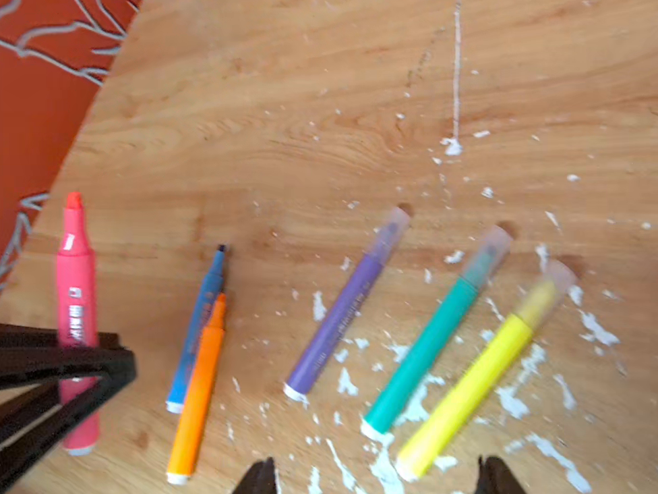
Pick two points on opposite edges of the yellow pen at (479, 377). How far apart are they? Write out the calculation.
Actual size ≈ 13.3 cm
Opposite edges: (401, 476), (567, 267)
Size in the image = sqrt((567 - 401)^2 + (476 - 267)^2) = 267 px
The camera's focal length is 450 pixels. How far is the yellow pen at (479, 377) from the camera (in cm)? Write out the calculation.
Distance from the camera = focal length * actual size / size in the image = 450 * 13.3 / 267 = 22.4 cm
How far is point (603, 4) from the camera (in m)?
0.30
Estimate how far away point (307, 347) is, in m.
0.31
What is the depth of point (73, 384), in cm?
20.8
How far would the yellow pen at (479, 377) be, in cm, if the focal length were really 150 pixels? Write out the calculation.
Distance from the camera = focal length * actual size / size in the image = 150 * 13.3 / 267 = 7.5 cm
